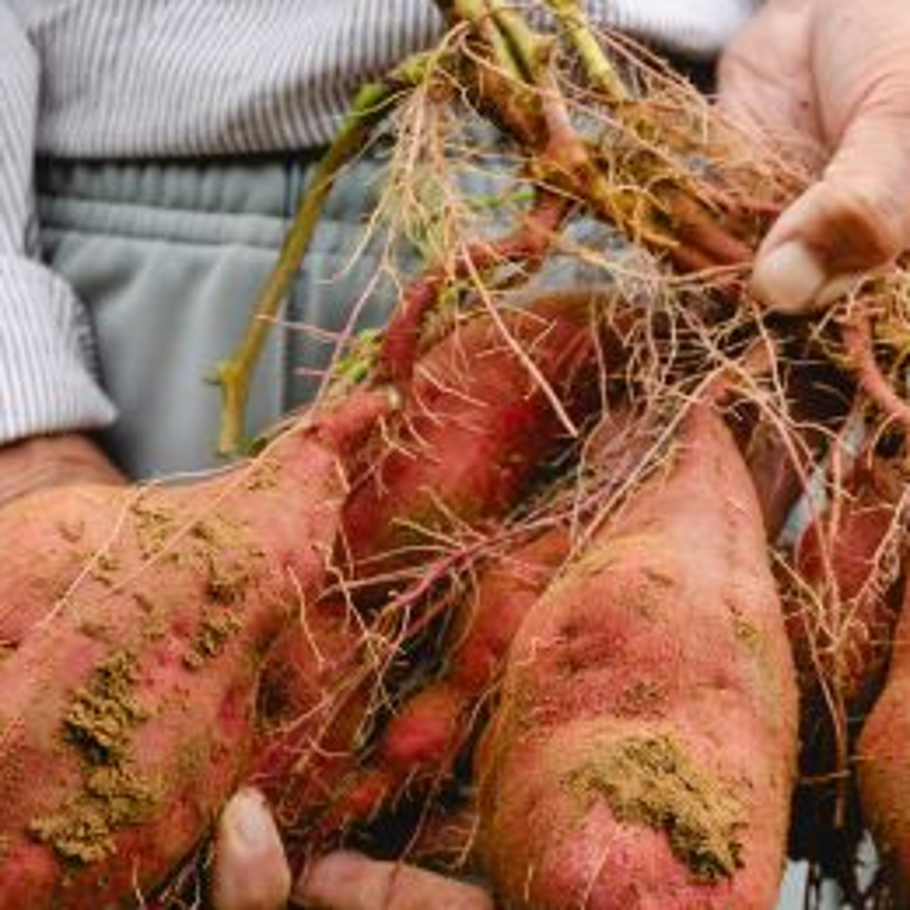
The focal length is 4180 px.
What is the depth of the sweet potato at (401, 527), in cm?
97.7
